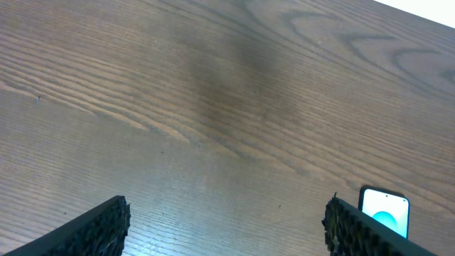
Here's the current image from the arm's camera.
In this picture, the phone is left of the gripper or right? Tell me briefly. Confirmed: right.
How far must you still advance to be level with the phone? [mm] No need to be exact. Answer in a sentence. I'd say 186 mm.
